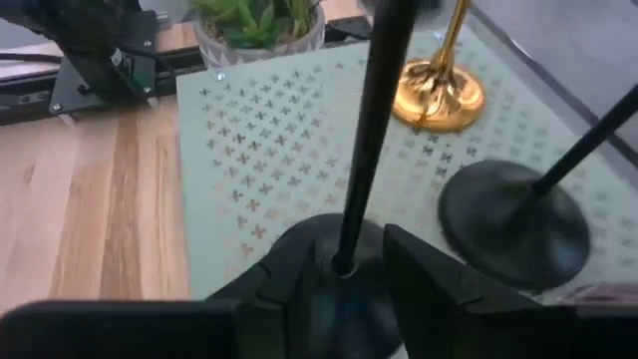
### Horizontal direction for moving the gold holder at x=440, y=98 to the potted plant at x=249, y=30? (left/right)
left

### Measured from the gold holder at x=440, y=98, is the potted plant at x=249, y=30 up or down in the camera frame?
up

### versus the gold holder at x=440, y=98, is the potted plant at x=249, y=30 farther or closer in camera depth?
farther

